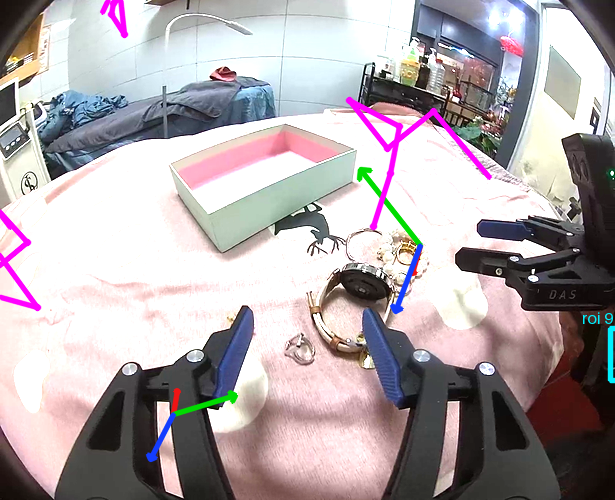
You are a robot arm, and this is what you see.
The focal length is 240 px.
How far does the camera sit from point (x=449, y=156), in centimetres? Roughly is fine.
about 39 cm

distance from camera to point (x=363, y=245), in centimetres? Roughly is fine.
about 22 cm

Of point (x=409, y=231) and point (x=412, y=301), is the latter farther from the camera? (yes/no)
no

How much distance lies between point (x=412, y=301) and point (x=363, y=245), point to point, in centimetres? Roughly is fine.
about 7 cm

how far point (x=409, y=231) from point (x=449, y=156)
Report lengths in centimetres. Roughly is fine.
about 31 cm

